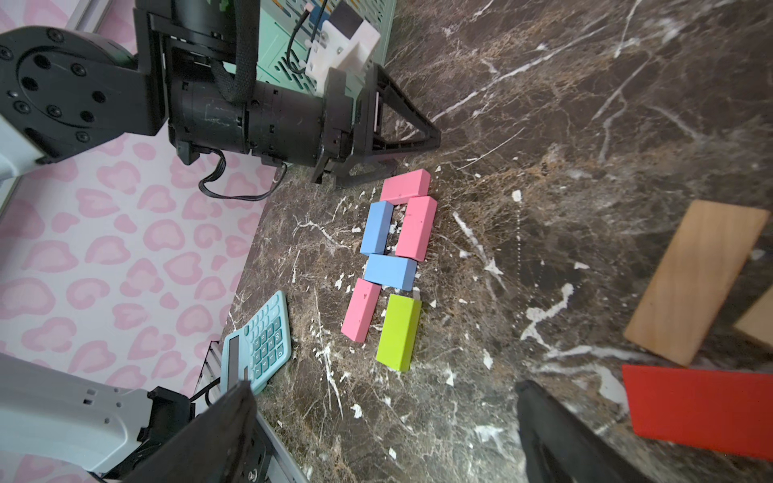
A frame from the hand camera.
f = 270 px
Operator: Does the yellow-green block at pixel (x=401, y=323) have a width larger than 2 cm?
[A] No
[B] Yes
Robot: B
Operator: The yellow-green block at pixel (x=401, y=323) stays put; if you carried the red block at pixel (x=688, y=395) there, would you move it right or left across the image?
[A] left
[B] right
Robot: A
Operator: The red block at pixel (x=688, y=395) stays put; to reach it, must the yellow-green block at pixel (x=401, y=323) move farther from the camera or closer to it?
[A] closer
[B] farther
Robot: A
